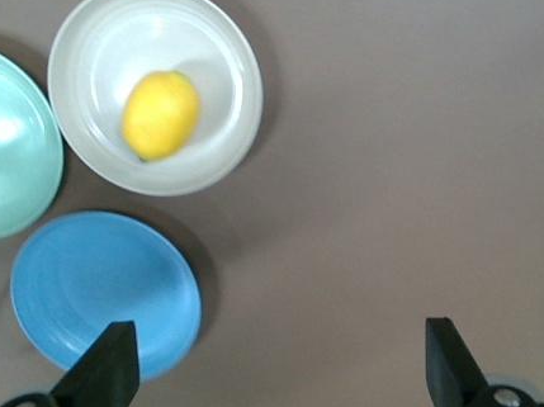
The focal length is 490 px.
1. If the lemon were dragged vertically to the bottom of the photo, would the bottom-right quarter contain it?
A) yes
B) no
B
2. In the camera's view, would moving the gripper a little to the right bring it sideways nearer to the lemon?
A) yes
B) no
B
